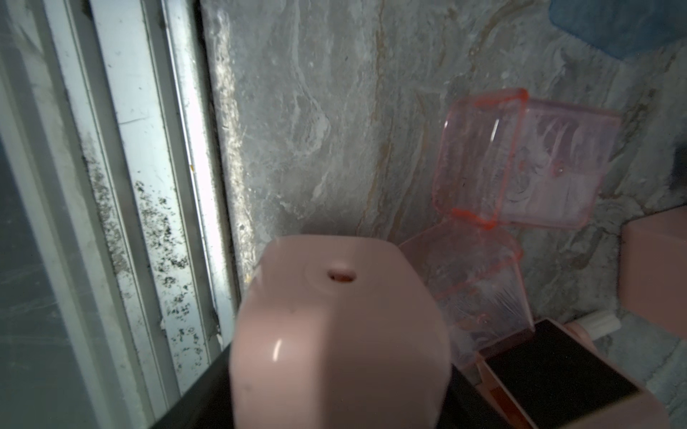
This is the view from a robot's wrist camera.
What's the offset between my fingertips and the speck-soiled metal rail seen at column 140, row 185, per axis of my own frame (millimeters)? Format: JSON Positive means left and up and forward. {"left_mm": 93, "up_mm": 46, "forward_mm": 44}
